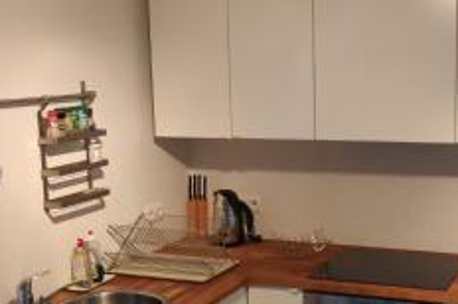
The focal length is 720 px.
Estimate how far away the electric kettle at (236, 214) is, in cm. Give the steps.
Edge pixels: (229, 188), (229, 246)
Physical span ≈ 29.1 cm
Span in pixels = 246 − 188 = 58 px
Distance from the camera = focal length × physical span ÷ span in pixels = 720 × 29.1 ÷ 58 = 361.2 cm
